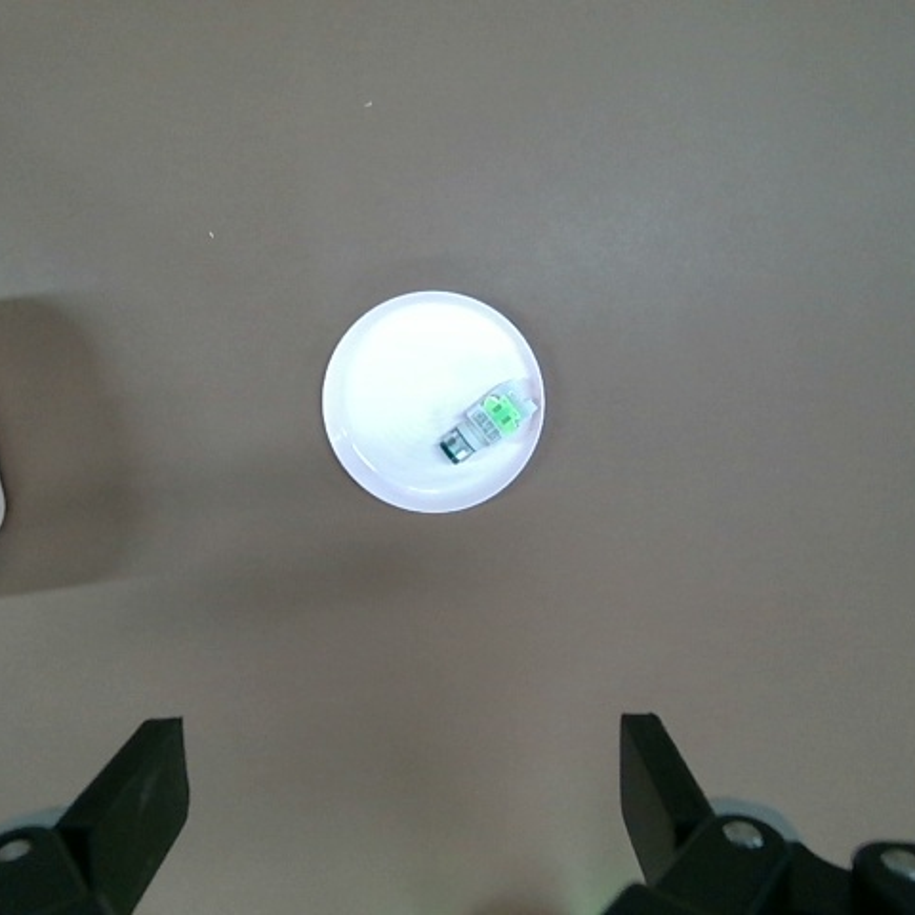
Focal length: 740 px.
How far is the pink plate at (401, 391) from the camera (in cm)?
61.6
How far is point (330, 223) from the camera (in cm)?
60.5
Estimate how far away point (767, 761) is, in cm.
67.5
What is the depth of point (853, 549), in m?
0.639
